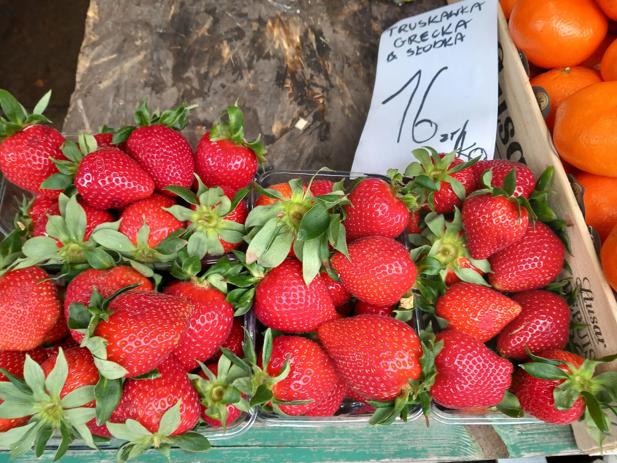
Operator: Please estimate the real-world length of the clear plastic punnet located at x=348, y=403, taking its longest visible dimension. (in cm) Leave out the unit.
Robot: 17.7
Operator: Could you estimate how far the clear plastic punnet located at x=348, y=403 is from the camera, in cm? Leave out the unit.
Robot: 39.8
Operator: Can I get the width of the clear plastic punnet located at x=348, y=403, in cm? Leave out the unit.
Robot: 11.7
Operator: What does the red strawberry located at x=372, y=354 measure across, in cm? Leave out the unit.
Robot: 4.9
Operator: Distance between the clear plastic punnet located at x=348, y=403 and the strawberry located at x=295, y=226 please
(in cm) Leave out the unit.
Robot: 14.2
